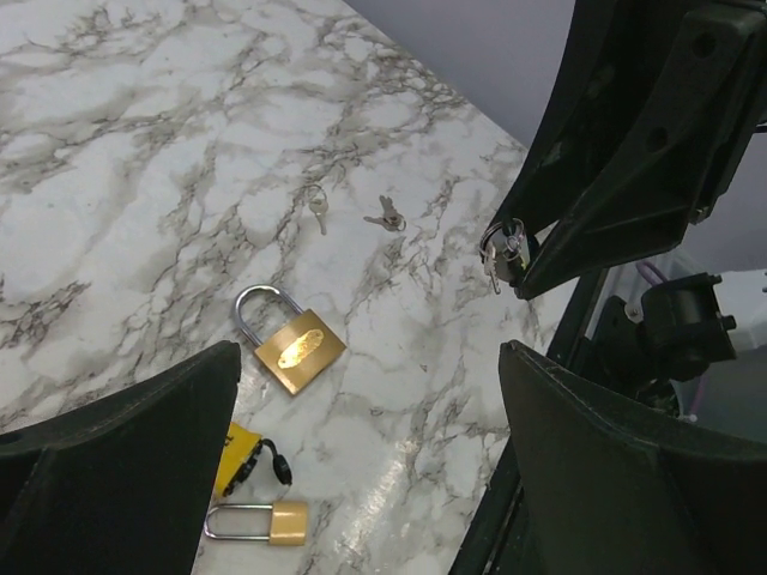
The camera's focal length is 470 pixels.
Input: After the wrist spins the camera 360 degrees about its viewing axis, where does the yellow padlock at (243,446) appear, left or right?
A) right
B) left
Output: B) left
Input: Which side of the small padlock at (305,346) is its near side to the gripper, right or left, as the camera sees it?
A) left
B) right
Output: B) right
Input: With a dark bar growing down from the image's top, would the yellow padlock at (243,446) stay uncovered longer than the small padlock at (305,346)?
A) no
B) yes
Output: B) yes
